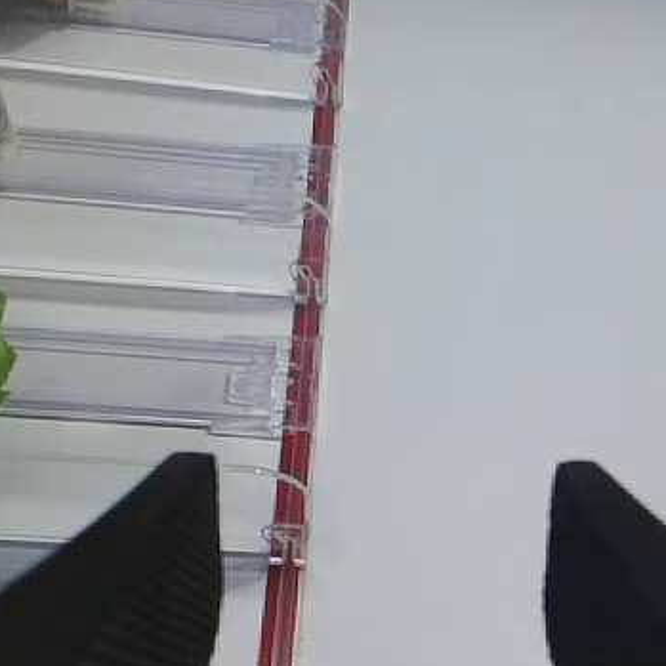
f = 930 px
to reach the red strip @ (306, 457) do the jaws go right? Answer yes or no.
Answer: no
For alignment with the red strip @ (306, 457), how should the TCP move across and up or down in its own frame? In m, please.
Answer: It's 0.03 meters to the left and 0.10 meters down in the gripper's frame.
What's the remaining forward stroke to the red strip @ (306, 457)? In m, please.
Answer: 0.18 meters along the approach axis.
